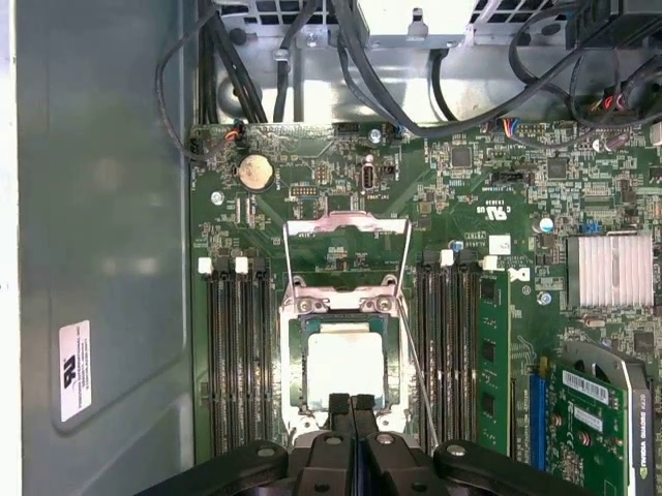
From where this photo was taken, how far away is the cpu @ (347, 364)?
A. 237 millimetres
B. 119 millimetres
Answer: A.
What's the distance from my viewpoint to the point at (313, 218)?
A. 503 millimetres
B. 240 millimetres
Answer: B.
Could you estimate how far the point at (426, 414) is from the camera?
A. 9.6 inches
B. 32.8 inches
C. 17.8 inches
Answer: A.
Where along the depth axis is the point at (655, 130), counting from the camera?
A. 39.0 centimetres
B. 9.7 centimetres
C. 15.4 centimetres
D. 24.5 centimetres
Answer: D.
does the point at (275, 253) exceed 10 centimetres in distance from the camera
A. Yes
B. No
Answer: A.
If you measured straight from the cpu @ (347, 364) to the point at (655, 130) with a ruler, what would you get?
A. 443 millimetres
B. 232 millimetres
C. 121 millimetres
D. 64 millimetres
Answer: B.
